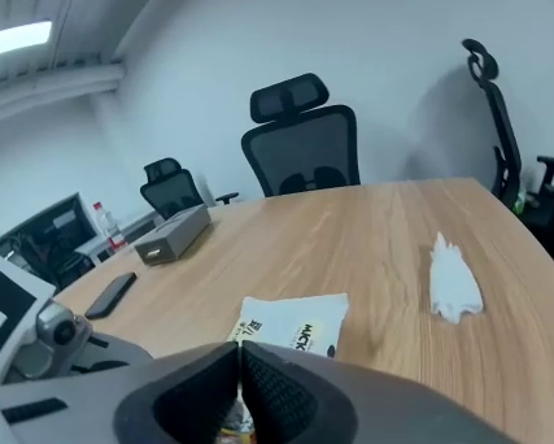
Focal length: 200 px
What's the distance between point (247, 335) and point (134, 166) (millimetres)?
It's about 2806 mm.

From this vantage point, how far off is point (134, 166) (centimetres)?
I'd estimate 212.7 cm.

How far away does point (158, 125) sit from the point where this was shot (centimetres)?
Around 173.8 cm.

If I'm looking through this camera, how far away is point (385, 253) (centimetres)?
26.0 cm or so.

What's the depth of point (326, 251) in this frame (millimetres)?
I'd say 307 mm.

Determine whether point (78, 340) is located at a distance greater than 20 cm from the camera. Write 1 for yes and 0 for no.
0

